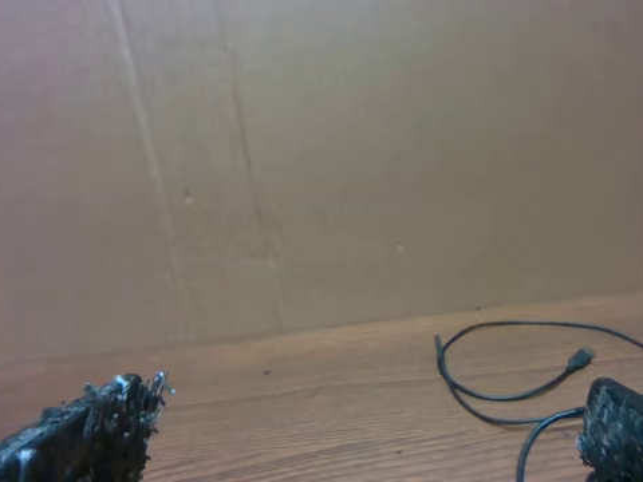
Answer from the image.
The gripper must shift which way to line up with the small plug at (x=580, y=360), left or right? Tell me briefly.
From the hand's current position, the small plug at (x=580, y=360) is to the right.

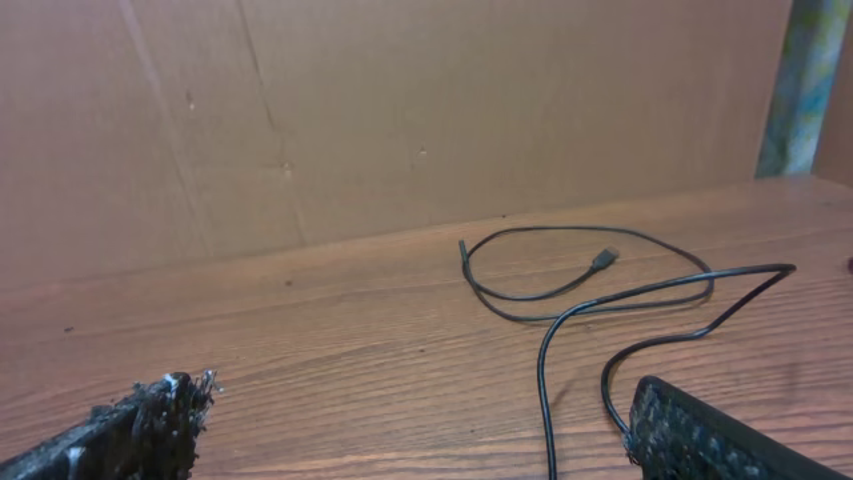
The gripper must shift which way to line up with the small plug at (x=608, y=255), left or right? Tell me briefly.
From the hand's current position, the small plug at (x=608, y=255) is to the right.

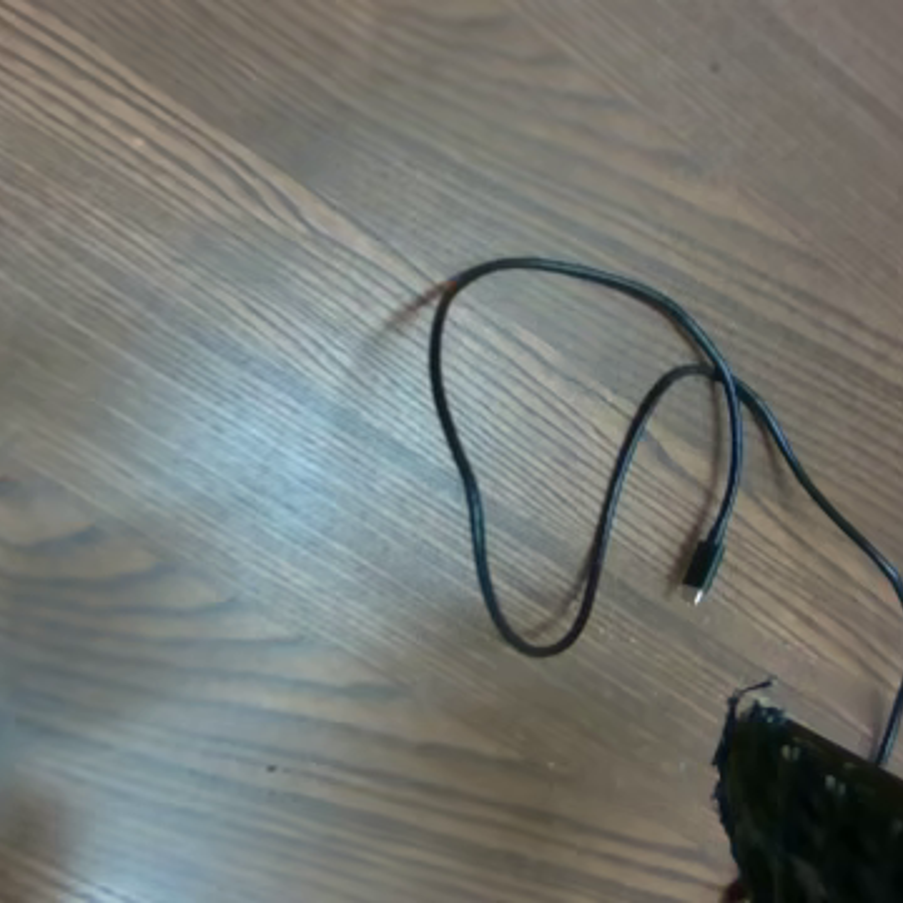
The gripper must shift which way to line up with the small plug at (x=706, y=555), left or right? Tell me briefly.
From the hand's current position, the small plug at (x=706, y=555) is to the right.

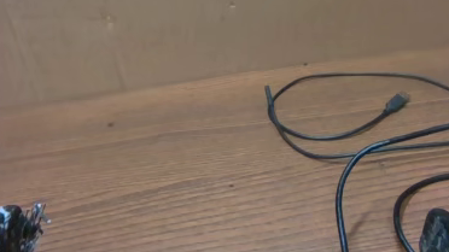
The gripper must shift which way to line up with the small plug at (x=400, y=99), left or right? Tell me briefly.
From the hand's current position, the small plug at (x=400, y=99) is to the right.

